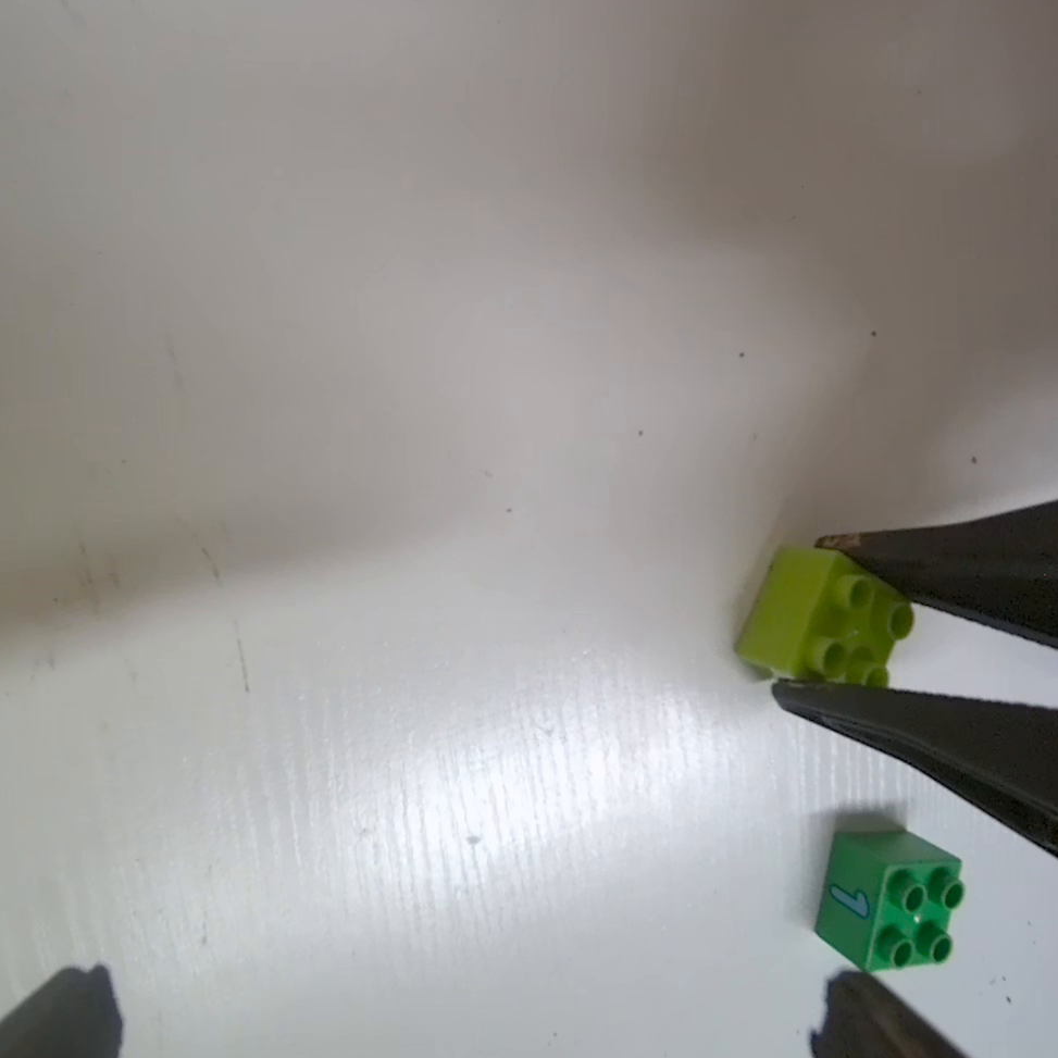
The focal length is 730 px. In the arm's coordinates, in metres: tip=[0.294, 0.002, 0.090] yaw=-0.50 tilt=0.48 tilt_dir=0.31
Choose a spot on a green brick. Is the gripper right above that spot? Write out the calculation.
Green brick: pixel (893, 899)
Where the gripper would land: (349, 784)
Gap right in the image ≈ 0.153 m
Gap up in the image ≈ -0.046 m
Image right, in the arm's axes = (cos(yaw), sin(yaw)) = (cos(-0.50), sin(-0.50)) = (0.878, -0.479)
Image up, in the arm's axes = (-sin(yaw), cos(yaw)) = (0.479, 0.878)
Move = gap right × image right + gap up × image up = 0.153 × (0.878, -0.479) + (-0.046) × (0.479, 0.878) = (0.112, -0.114) m
New position = tip + move = (0.294, 0.002) + (0.112, -0.114) = (0.406, -0.112) m
Length of the move = √(0.112² + (-0.114)²) = 0.160 m
Lined up (within 0.02 m)? 0.160 ≥ 0.02, so no
